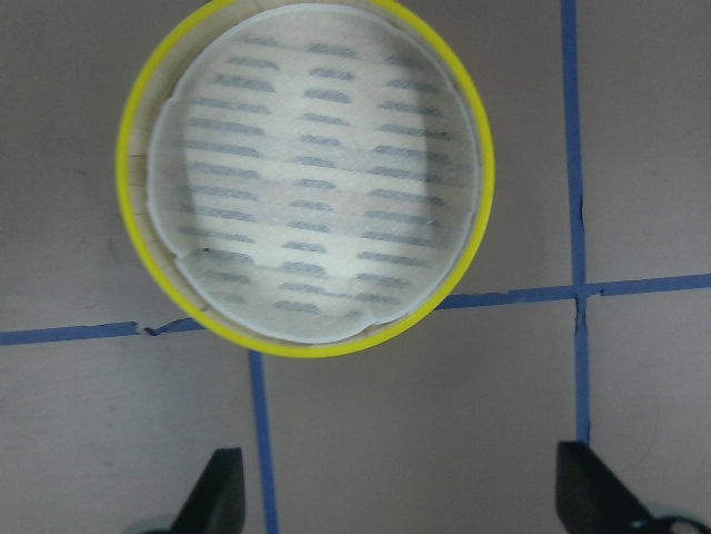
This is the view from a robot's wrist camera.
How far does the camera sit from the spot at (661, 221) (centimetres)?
approximately 36.6 cm
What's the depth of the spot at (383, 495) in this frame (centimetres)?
approximately 39.6 cm
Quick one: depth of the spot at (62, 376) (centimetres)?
approximately 38.6 cm
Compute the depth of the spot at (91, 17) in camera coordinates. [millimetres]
approximately 350 mm
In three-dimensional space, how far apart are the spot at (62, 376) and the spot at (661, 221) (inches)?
approximately 17.8 in
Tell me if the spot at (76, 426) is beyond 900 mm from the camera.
no
